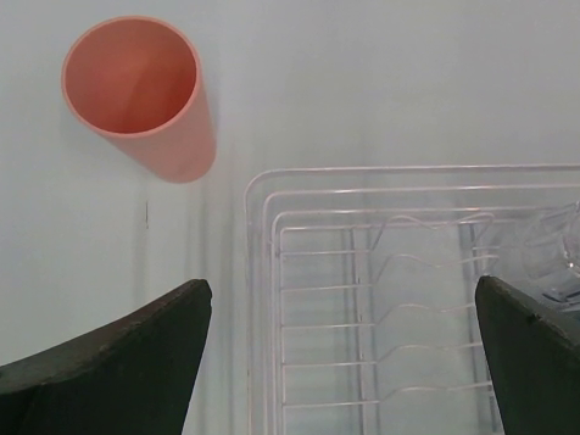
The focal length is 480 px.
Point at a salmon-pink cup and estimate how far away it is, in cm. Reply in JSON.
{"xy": [130, 73], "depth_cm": 35.0}
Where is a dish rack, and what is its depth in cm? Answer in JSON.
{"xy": [374, 418], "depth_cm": 38.5}
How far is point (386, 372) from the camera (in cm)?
39.4
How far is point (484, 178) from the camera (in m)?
0.441
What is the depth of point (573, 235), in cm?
32.1
